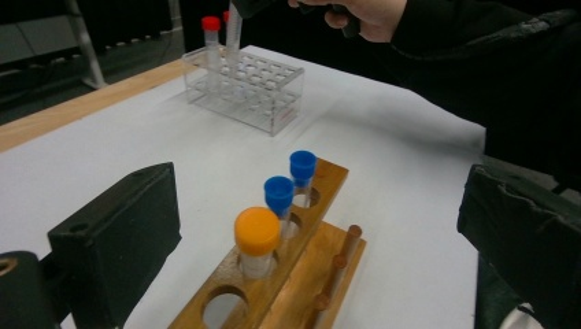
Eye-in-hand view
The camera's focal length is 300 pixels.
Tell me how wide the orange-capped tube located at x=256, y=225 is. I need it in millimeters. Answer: 19 millimeters
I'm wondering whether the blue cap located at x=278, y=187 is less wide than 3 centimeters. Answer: yes
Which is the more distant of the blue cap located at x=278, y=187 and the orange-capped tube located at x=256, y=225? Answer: the blue cap
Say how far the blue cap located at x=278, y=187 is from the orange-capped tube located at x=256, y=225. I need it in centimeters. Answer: 3.2 centimeters
